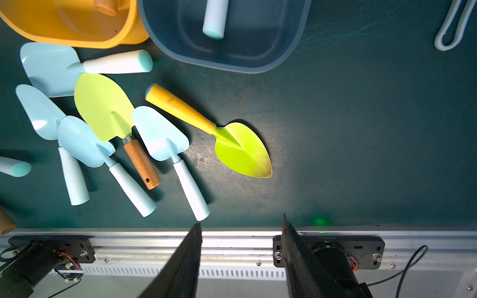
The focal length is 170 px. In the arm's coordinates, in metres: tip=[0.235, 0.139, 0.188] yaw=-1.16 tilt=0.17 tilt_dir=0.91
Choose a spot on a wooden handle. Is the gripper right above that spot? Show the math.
Wooden handle: pixel (159, 96)
Going straight down, the gripper lands at: (251, 138)
Offset right in the picture ≈ -0.122 m
Offset up in the picture ≈ 0.060 m
Picture right, in the arm's axes = (cos(yaw), sin(yaw)) = (cos(-1.16), sin(-1.16)) = (0.399, -0.917)
Picture up, in the arm's axes = (-sin(yaw), cos(yaw)) = (0.917, 0.399)
Move = offset right × picture right + offset up × picture up = -0.122 × (0.399, -0.917) + 0.060 × (0.917, 0.399) = (0.006, 0.136) m
Target = tip + move = (0.235, 0.139) + (0.006, 0.136) = (0.241, 0.275) m
Length of the move = √(0.006² + 0.136²) = 0.136 m
Lined up (within 0.02 m)? 0.136 ≥ 0.02, so no
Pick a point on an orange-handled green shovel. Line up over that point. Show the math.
Orange-handled green shovel: pixel (241, 150)
Going straight down, the gripper lands at: (251, 138)
Offset right in the picture ≈ -0.016 m
Offset up in the picture ≈ -0.020 m
Picture right, in the arm's axes = (cos(yaw), sin(yaw)) = (cos(-1.16), sin(-1.16)) = (0.399, -0.917)
Picture up, in the arm's axes = (-sin(yaw), cos(yaw)) = (0.917, 0.399)
Move = offset right × picture right + offset up × picture up = -0.016 × (0.399, -0.917) + (-0.020) × (0.917, 0.399) = (-0.025, 0.007) m
Target = tip + move = (0.235, 0.139) + (-0.025, 0.007) = (0.210, 0.146) m
Length of the move = √((-0.025)² + 0.007²) = 0.026 m
Lined up to begin with (within 0.02 m)? 0.026 ≥ 0.02, so no
